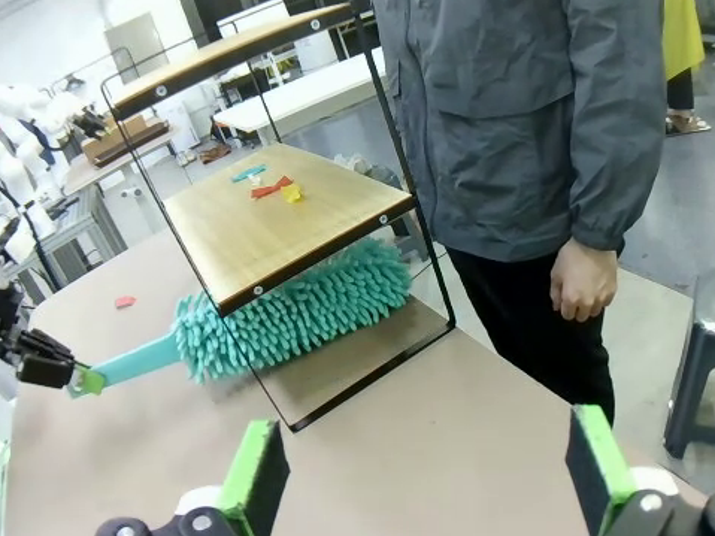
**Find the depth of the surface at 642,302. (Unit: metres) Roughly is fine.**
1.64 m.

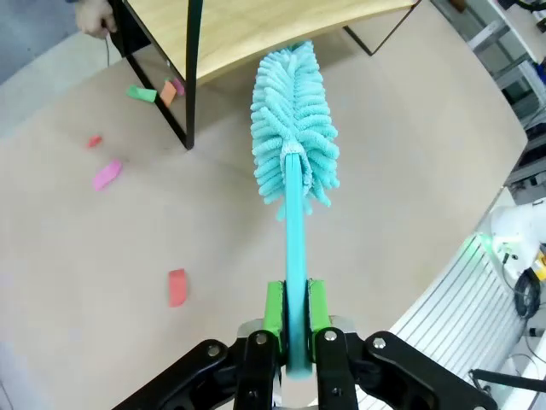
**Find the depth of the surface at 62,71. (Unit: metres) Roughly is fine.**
1.19 m.

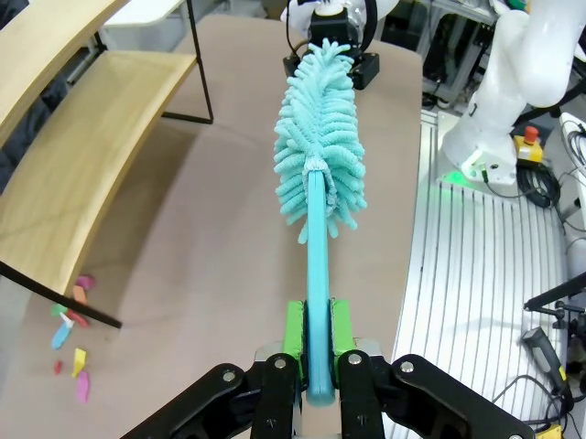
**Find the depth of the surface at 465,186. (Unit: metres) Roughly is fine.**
0.74 m.

